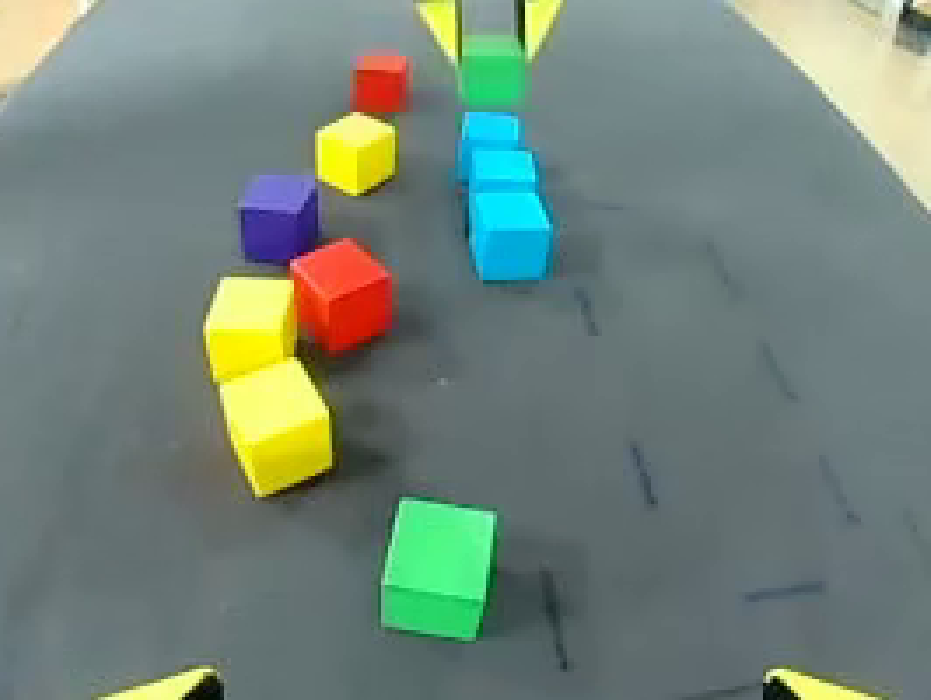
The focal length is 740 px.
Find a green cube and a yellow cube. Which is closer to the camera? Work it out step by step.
Green cube: at (439, 544), depth ≈ 21.1 cm
Yellow cube: at (274, 411), depth ≈ 23.4 cm
Depths: 21.1 < 23.4
Closer: green cube
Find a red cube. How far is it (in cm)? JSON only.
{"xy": [344, 292], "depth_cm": 27.7}
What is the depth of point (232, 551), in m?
0.233
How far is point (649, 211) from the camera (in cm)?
39.8
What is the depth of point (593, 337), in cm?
32.2
